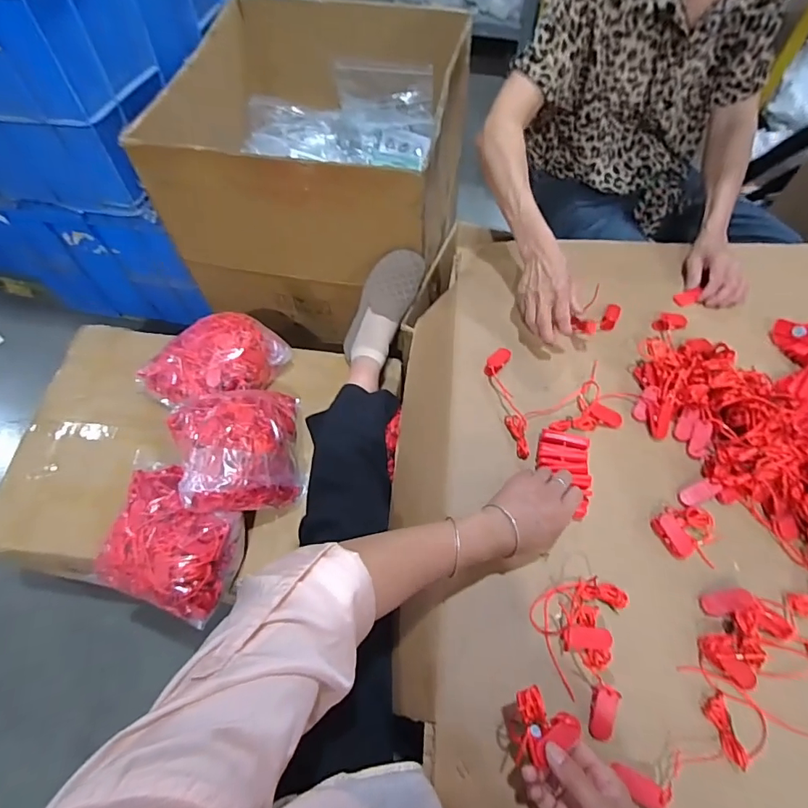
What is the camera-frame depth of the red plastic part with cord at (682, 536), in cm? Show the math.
Opposite edges: (650, 526), (714, 526)
Physical size across the view ≈ 7.5 cm
Size in the image = 714 − 650 = 64 px
Focal length ≈ 480 px
Depth = focal length × physical size / size in the image = 480 × 7.5 / 64 = 56.2 cm
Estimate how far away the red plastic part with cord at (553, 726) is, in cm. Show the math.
Opposite edges: (537, 686), (538, 769)
Physical size across the view ≈ 7.5 cm
Size in the image = √((538 − 537)² + (769 − 686)²) = 83 px
Depth = focal length × physical size / size in the image = 480 × 7.5 / 83 = 43.4 cm
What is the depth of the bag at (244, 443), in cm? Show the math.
Opposite edges: (168, 425), (297, 425)
Physical size across the view ≈ 20.3 cm
Size in the image = 297 − 168 = 129 px
Depth = focal length × physical size / size in the image = 480 × 20.3 / 129 = 75.5 cm
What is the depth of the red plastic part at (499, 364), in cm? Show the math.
Opposite edges: (509, 349), (486, 375)
Physical size across the view ≈ 4.8 cm
Size in the image = √((509 − 486)² + (375 − 349)²) = 35 px
Depth = focal length × physical size / size in the image = 480 × 4.8 / 35 = 65.8 cm
